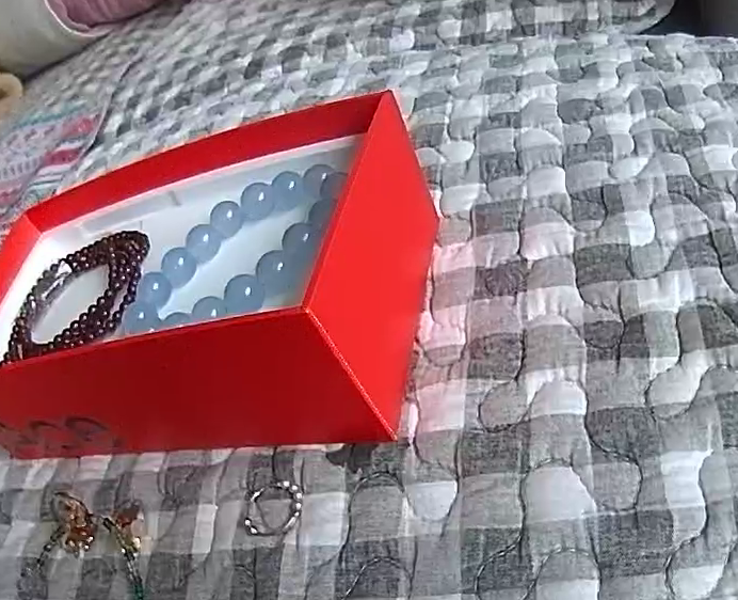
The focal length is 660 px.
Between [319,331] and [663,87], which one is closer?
[319,331]

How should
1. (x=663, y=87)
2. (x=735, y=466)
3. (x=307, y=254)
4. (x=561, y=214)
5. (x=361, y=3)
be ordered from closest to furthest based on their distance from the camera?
(x=735, y=466), (x=307, y=254), (x=561, y=214), (x=663, y=87), (x=361, y=3)

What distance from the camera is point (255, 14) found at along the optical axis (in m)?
0.550

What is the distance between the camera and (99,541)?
0.202m

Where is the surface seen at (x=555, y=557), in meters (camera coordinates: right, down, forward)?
(0.044, 0.061, 0.143)

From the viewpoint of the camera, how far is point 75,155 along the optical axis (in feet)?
1.695

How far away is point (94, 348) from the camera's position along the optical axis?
171 mm

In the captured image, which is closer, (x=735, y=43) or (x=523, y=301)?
(x=523, y=301)

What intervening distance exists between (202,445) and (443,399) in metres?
0.081

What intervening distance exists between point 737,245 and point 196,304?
165mm

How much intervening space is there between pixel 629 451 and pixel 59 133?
67.4cm

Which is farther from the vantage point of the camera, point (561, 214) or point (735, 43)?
point (735, 43)

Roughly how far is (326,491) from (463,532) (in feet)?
0.142

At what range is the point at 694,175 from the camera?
0.704ft

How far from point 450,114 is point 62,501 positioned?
0.225m

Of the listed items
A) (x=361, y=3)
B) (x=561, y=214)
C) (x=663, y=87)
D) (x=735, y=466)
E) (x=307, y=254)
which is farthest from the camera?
(x=361, y=3)

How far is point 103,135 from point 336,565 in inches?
18.06

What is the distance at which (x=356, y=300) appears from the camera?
167 mm

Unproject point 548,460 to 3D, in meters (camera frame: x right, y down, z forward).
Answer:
(0.047, 0.041, 0.162)

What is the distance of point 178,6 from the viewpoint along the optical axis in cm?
85.2

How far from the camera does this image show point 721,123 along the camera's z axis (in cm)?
22.8

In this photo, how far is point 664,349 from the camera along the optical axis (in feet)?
0.557

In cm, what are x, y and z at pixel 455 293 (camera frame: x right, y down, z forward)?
(2.8, -0.2, 21.2)
